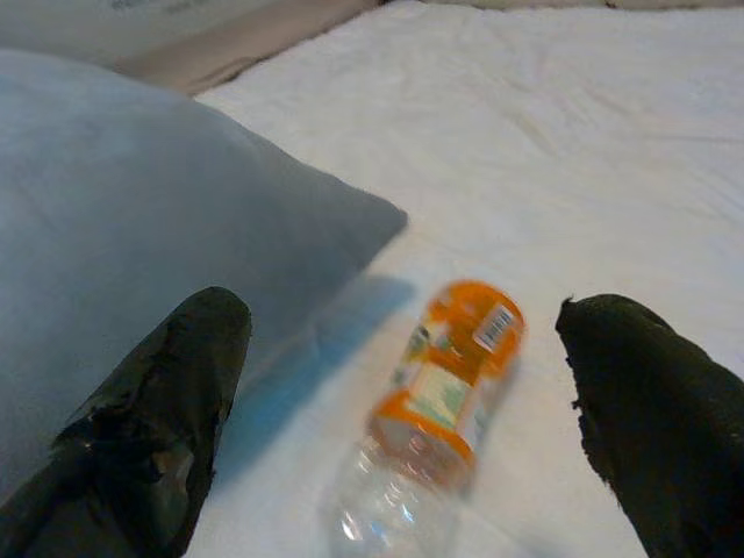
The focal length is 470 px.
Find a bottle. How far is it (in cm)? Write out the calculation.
Pixel: (391, 505)
Edge pixels: (375, 409), (479, 444)
Size in pixels = √((479 - 375)² + (444 - 409)²) = 110 px
Physical size ≈ 4.9 cm
Distance from the camera = focal length × physical size / size in pixels = 470 × 4.9 / 110 = 20.9 cm
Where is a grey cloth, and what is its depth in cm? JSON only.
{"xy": [141, 200], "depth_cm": 19.0}
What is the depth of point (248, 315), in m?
0.103
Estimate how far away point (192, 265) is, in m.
0.191
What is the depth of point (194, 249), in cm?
19.3
